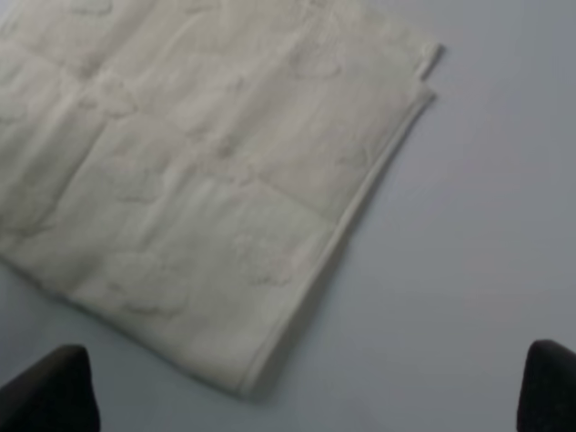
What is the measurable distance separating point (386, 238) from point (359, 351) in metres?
0.066

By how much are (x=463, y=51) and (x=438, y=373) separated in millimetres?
198

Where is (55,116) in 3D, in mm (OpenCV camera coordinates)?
(-139, -59, 334)

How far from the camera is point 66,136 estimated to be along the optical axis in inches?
13.04

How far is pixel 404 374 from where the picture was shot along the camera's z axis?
30.8 centimetres

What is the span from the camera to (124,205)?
12.68 inches

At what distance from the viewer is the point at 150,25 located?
0.350m

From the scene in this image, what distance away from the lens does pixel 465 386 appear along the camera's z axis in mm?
308

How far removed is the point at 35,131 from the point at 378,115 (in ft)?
0.675

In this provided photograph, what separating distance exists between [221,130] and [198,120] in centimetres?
1.5

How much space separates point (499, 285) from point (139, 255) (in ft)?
0.676

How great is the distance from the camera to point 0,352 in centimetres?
30.3

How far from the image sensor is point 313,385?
0.305m

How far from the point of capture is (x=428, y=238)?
1.067 ft

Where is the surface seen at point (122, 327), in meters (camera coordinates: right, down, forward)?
(-0.090, 0.061, 0.304)

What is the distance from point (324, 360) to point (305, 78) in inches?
6.69

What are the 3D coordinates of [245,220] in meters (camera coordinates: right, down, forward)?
(-0.025, 0.003, 0.322)

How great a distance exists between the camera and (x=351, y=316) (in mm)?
314
